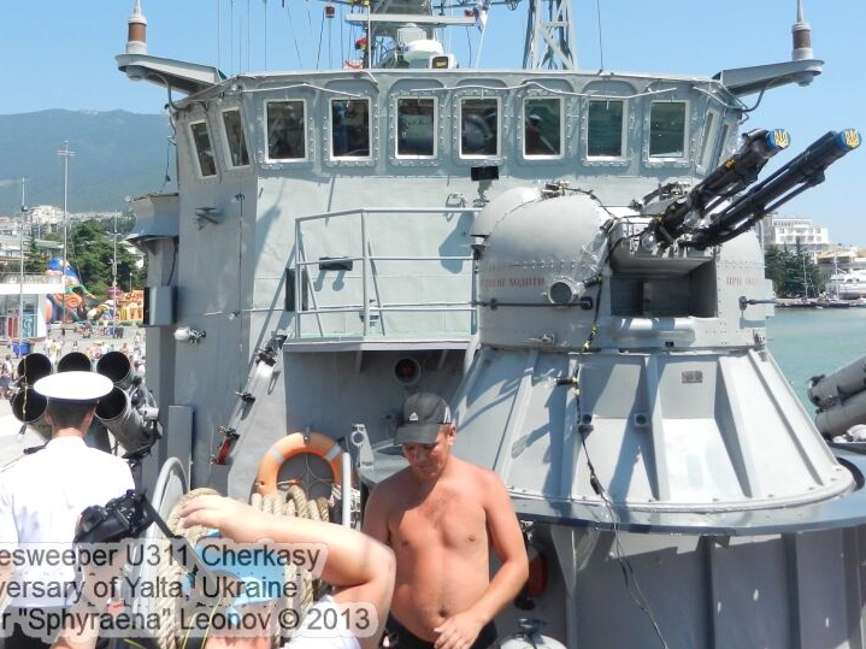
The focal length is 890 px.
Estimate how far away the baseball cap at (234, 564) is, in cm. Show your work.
Opposite edges: (197, 557), (285, 557)
Real size ≈ 17.2 cm
Size in the image = 285 - 197 = 88 px
Distance = focal length * real size / size in the image = 890 * 17.2 / 88 = 174.0 cm
